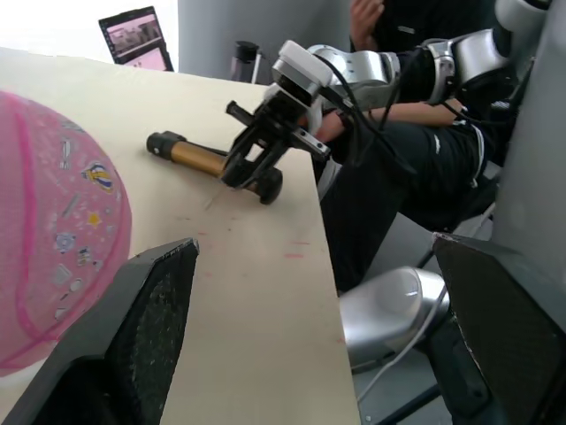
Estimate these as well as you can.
The 3D distance between the point at (409, 347) and the point at (286, 340) comes to 22 centimeters.
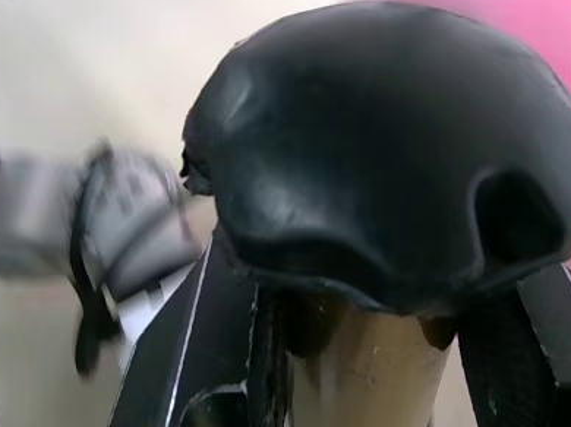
The 3D distance between the point at (54, 266) and the point at (325, 360) comes to 23 centimeters.
